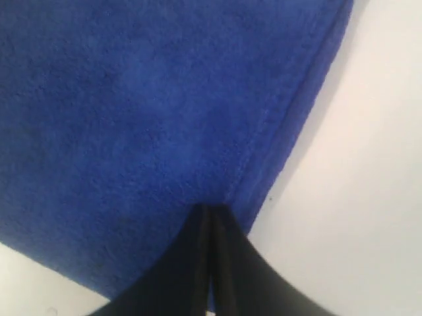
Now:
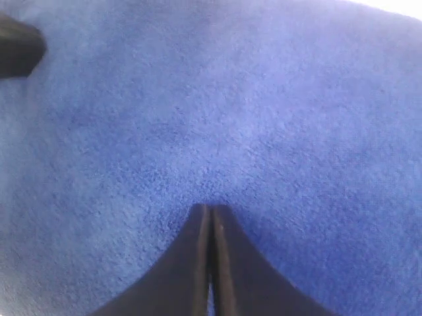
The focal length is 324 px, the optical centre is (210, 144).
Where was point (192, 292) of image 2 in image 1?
on the gripper
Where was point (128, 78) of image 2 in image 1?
out of view
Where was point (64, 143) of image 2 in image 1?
out of view
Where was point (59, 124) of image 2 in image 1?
out of view
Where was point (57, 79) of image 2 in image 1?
out of view
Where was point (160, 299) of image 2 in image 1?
on the gripper
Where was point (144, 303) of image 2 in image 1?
on the gripper
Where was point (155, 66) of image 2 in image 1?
out of view
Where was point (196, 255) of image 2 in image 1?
on the gripper
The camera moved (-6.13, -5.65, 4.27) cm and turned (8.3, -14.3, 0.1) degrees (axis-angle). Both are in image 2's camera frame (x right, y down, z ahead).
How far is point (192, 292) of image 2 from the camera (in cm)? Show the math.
Same point in image 1: it moves with the camera, so can't triangulate
Depth by eye ≈ 6.6 cm
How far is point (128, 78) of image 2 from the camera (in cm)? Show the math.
Same point in image 1: out of view, so can't triangulate
Depth by eye ≈ 13.5 cm
